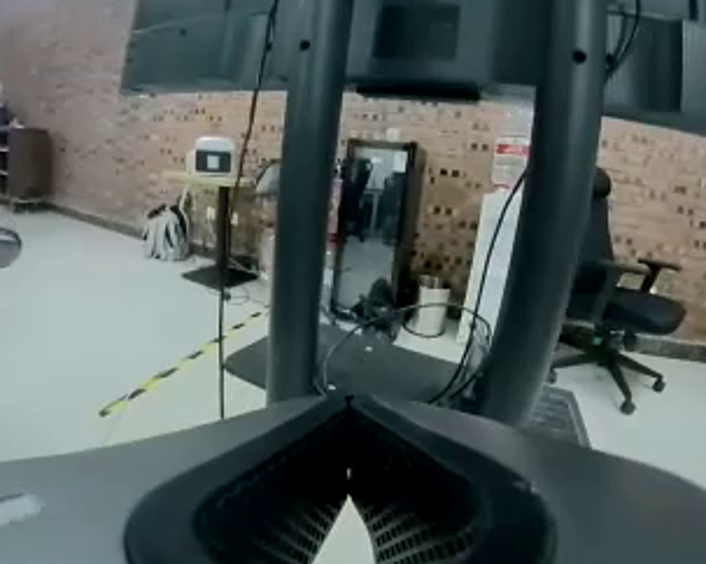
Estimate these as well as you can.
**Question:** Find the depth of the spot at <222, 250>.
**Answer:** 2.440m

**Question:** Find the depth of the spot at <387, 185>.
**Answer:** 1.774m

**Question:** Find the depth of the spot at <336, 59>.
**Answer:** 0.255m

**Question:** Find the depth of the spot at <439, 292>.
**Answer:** 1.903m

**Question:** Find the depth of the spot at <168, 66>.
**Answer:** 0.438m

